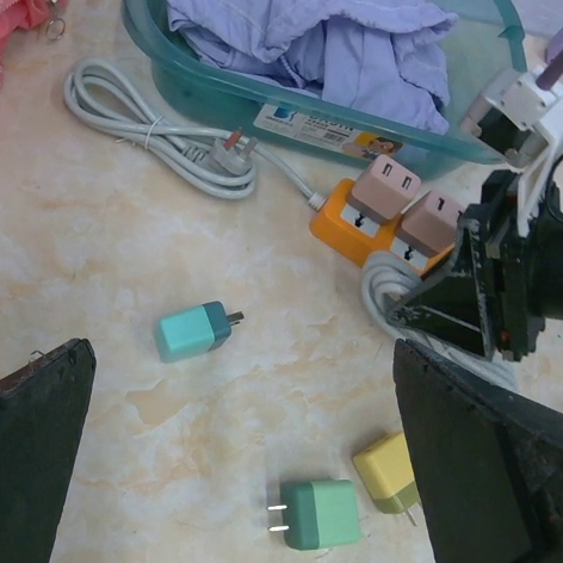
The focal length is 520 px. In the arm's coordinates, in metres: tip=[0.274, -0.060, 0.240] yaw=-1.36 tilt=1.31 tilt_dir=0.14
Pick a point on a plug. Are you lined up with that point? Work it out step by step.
Plug: at (193, 331)
Spot straight below the gripper: (160, 450)
Error right in the image ≈ 0.013 m
Error up in the image ≈ 0.072 m
Image right, in the arm's axes = (cos(yaw), sin(yaw)) = (cos(-1.36), sin(-1.36)) = (0.209, -0.978)
Image up, in the arm's axes = (-sin(yaw), cos(yaw)) = (0.978, 0.209)
Move = error right × image right + error up × image up = 0.013 × (0.209, -0.978) + 0.072 × (0.978, 0.209) = (0.073, 0.002) m
Target = tip + move = (0.274, -0.060) + (0.073, 0.002) = (0.347, -0.058) m
Length of the move = √(0.073² + 0.002²) = 0.073 m
Lined up (within 0.02 m)? 0.073 ≥ 0.02, so no
